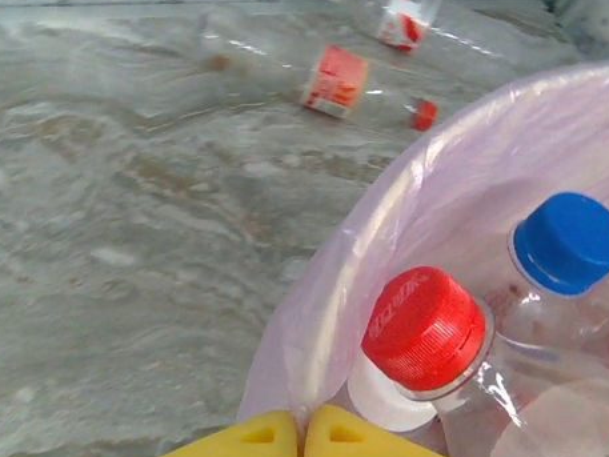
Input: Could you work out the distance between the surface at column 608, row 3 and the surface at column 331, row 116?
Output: roughly 20.8 inches
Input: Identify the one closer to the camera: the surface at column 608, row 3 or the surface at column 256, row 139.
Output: the surface at column 256, row 139
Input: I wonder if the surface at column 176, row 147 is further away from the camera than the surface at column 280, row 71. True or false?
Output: false
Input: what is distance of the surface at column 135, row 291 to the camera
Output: roughly 15.3 inches
